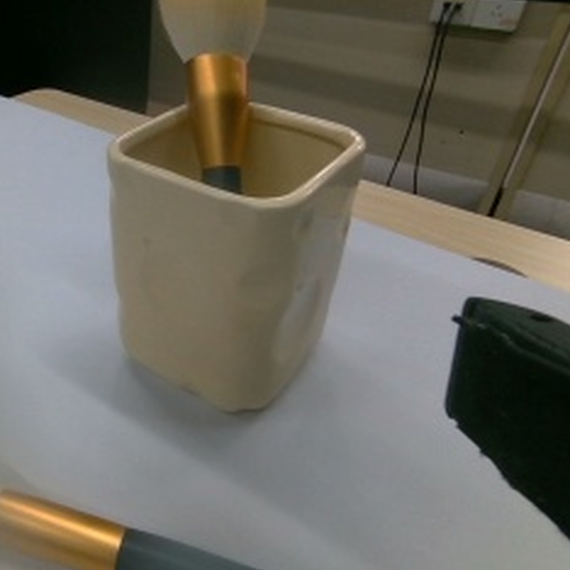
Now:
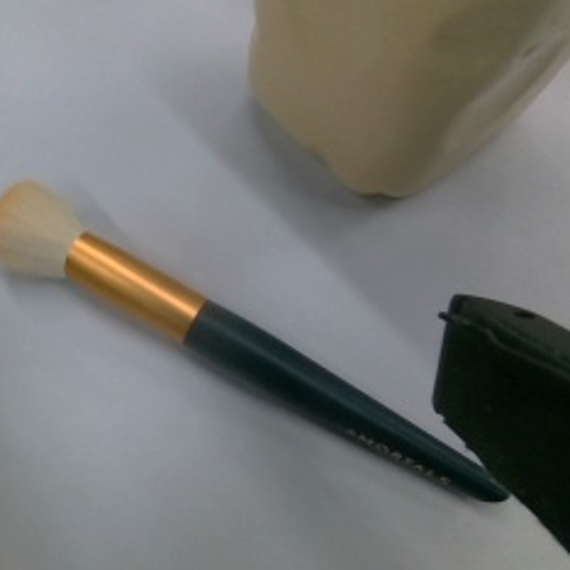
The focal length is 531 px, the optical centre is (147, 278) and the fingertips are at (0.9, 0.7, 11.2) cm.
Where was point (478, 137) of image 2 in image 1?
[298, 351]
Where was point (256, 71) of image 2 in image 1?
[128, 336]
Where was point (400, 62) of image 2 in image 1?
[225, 304]
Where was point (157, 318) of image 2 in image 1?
[84, 556]
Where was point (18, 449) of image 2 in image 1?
out of view
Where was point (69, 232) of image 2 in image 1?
out of view
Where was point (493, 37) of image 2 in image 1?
[275, 280]
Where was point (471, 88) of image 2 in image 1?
[276, 315]
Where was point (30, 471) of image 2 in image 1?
out of view
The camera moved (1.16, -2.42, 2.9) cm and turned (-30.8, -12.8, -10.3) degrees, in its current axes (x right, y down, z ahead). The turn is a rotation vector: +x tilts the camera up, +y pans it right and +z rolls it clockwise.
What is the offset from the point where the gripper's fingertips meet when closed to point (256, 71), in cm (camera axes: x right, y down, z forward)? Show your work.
Same point in image 1: (128, 336)
Lens distortion: small
Without the rotation = (128, 336) rotated by (30.8, 12.8, 10.3) degrees = (271, 41)
Shift in y = 41 − 71 = -30 px
Pixels from centre = 41 − 278 = -237 px
Depth = (focal length × move down − pixels from centre × move ahead) / shift = (531 × (-2.42) − (-237) × 2.9) / (-30) = (-1285.02 − (-687.3)) / (-30) = -597.72 / (-30) = 19.9 cm
Right of the camera = (x − centre x) × depth / focal length = (256 − 147) × 19.9 / 531 = 4.1 cm
Down from the camera = (y − centre y) × depth / focal length = (71 − 278) × 19.9 / 531 = -7.8 cm
Offset = (right, down, depth) − fingertips = (4.1, -7.8, 19.9) − (0.9, 0.7, 11.2) = (3.2, -8.5, 8.7) cm
Would closing now pinch that exact spot? no
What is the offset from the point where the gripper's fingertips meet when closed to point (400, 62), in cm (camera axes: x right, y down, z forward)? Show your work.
Same point in image 1: (225, 304)
Lens distortion: small
Without the rotation = (225, 304) rotated by (30.8, 12.8, 10.3) degrees = (396, 18)
Shift in y = 18 − 62 = -44 px
Pixels from centre = 18 − 278 = -260 px
Depth = (focal length × move down − pixels from centre × move ahead) / shift = (531 × (-2.42) − (-260) × 2.9) / (-44) = (-1285.02 − (-754)) / (-44) = -531.02 / (-44) = 12.1 cm
Right of the camera = (x − centre x) × depth / focal length = (400 − 147) × 12.1 / 531 = 5.8 cm
Down from the camera = (y − centre y) × depth / focal length = (62 − 278) × 12.1 / 531 = -4.9 cm
Offset = (right, down, depth) − fingertips = (5.8, -4.9, 12.1) − (0.9, 0.7, 11.2) = (4.9, -5.6, 0.9) cm
Would closing now pinch that exact spot? no
